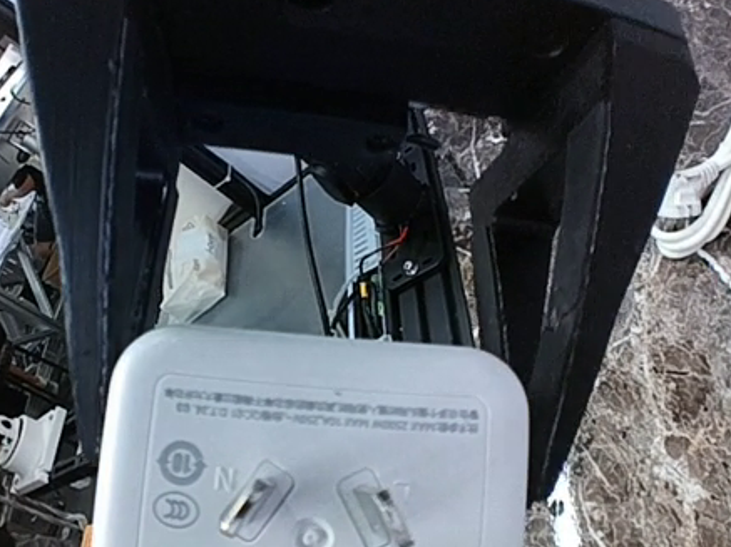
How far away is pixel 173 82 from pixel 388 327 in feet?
1.471

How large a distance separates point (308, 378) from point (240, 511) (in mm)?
19

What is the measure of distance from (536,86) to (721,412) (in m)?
0.297

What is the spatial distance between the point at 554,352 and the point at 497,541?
3.4cm

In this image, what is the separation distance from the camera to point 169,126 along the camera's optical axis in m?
0.109

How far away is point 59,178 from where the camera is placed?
71 mm

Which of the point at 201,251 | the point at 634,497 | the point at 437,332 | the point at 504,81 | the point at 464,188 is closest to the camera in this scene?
the point at 504,81

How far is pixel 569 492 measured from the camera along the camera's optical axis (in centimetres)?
34.4

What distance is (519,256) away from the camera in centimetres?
12.0

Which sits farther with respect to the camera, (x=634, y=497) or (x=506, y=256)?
(x=634, y=497)

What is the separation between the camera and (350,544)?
0.208ft

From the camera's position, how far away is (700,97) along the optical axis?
42.6cm

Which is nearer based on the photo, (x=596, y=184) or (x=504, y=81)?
(x=596, y=184)

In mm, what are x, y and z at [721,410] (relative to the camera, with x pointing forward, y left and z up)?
(303, -223, -82)

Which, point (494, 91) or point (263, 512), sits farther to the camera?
point (494, 91)

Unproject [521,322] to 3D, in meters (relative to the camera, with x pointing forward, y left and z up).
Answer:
(0.111, -0.031, -0.009)

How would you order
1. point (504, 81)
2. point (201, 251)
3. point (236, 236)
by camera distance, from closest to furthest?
point (504, 81)
point (201, 251)
point (236, 236)

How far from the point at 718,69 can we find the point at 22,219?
3696 mm

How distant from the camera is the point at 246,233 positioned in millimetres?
843

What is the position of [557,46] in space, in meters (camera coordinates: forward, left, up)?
(0.091, -0.034, 0.039)

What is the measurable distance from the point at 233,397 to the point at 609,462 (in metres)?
0.338

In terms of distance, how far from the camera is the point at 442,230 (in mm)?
562

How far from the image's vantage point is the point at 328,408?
0.070 metres
